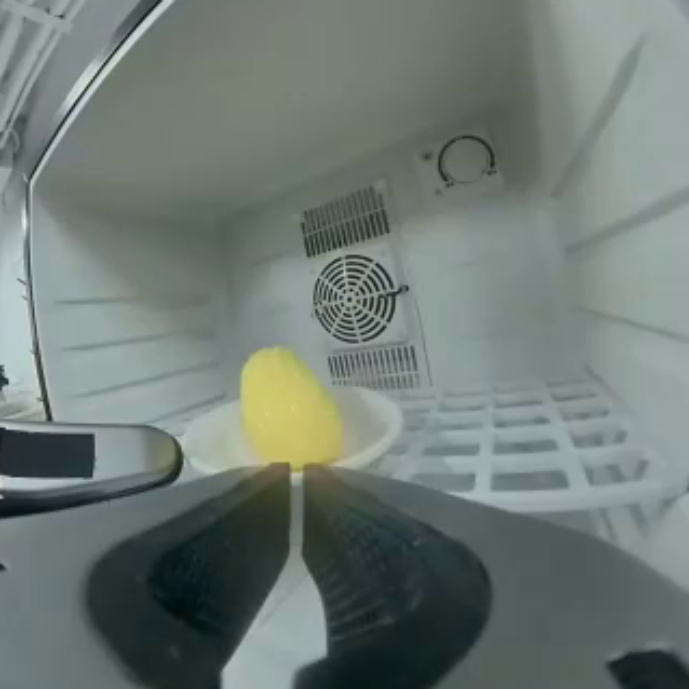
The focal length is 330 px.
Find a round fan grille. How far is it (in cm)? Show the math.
Pixel: (355, 290)
Opposite edges: (335, 337), (373, 262)
Span in pixels = sqrt((373 - 335)^2 + (337 - 262)^2) = 84 px
True span: about 7.8 cm
Distance from the camera = focal length * true span / span in pixels = 330 * 7.8 / 84 = 30.6 cm
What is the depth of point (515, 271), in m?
0.225
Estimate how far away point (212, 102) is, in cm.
19.3
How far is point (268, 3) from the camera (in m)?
0.126
